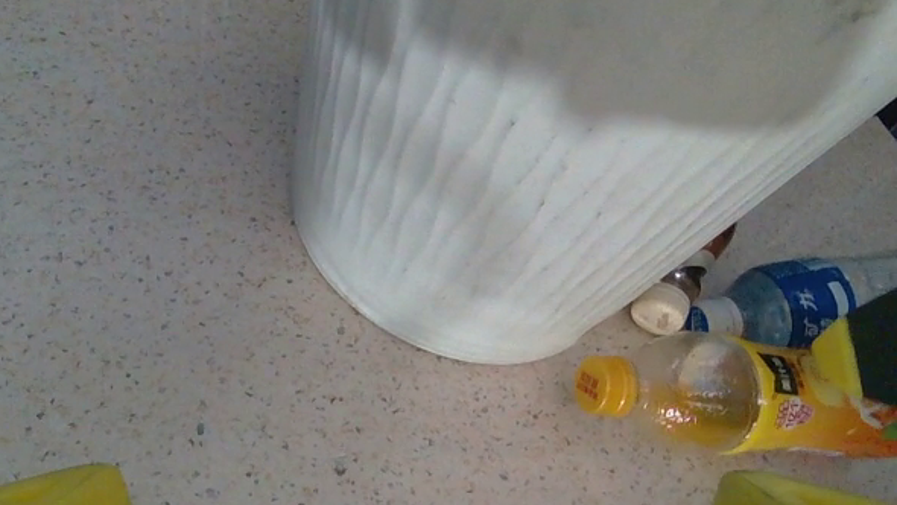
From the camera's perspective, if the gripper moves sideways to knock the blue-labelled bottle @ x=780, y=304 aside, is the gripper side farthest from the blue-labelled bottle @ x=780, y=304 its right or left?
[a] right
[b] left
b
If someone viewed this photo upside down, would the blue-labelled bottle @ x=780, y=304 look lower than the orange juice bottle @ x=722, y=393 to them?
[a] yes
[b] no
a
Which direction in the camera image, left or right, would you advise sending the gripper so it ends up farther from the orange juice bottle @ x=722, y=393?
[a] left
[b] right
a
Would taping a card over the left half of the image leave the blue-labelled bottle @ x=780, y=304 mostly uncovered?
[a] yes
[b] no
a
